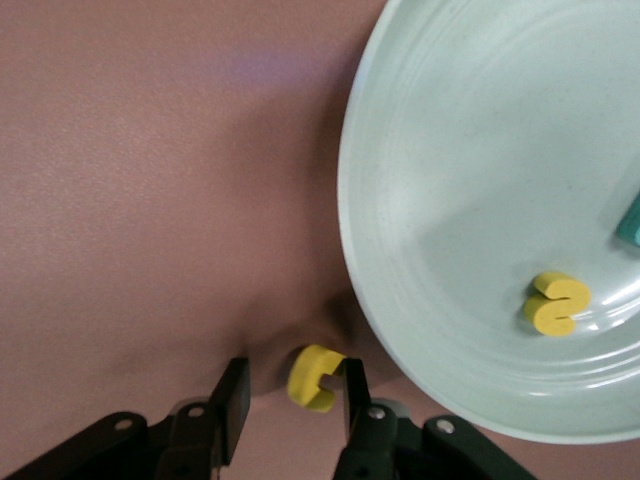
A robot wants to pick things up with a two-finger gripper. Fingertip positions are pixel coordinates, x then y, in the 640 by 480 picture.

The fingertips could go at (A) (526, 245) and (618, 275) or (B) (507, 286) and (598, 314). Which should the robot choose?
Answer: B

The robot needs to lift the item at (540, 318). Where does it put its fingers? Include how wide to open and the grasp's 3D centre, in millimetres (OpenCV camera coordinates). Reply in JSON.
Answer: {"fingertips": [[498, 290], [605, 313]], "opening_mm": 48, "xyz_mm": [93, 24, 154]}

